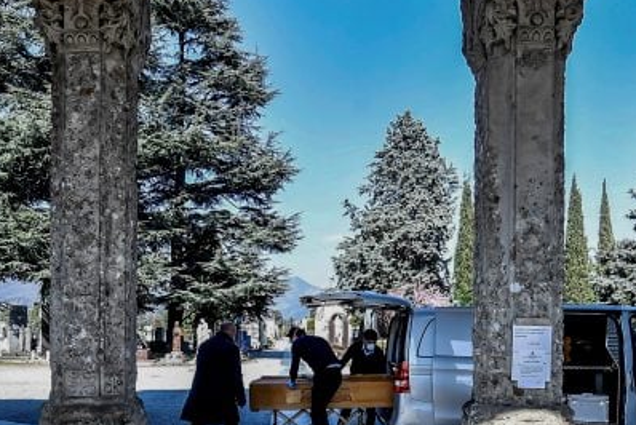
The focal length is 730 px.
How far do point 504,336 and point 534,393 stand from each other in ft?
1.75

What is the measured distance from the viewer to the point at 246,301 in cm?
2876

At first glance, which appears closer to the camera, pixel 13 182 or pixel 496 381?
pixel 496 381

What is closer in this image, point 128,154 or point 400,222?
point 128,154

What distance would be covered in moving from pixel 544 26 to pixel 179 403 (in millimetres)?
11708

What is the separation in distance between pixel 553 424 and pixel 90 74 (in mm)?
4848

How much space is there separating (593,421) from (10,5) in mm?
26950

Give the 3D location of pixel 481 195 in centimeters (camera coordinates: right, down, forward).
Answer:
(142, -14, 628)

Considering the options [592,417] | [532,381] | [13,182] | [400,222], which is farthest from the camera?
[400,222]

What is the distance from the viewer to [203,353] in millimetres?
8483

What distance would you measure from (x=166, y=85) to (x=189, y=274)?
7423 mm

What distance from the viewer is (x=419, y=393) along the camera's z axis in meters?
9.20

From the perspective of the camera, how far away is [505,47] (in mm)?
6293

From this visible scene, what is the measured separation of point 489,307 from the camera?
6.09m

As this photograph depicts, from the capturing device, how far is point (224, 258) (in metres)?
28.8

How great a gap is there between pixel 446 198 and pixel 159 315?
17.8m

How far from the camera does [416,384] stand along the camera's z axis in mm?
9214

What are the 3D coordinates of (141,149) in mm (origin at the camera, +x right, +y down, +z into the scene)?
(-6467, -2262, 27474)

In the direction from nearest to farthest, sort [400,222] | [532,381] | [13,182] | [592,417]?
[532,381]
[592,417]
[13,182]
[400,222]

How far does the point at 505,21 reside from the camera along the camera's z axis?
6262 mm

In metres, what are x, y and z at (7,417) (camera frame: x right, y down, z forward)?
(-5.48, 3.64, 12.80)

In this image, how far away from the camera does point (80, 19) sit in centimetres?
643

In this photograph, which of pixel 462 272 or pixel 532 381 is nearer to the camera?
pixel 532 381
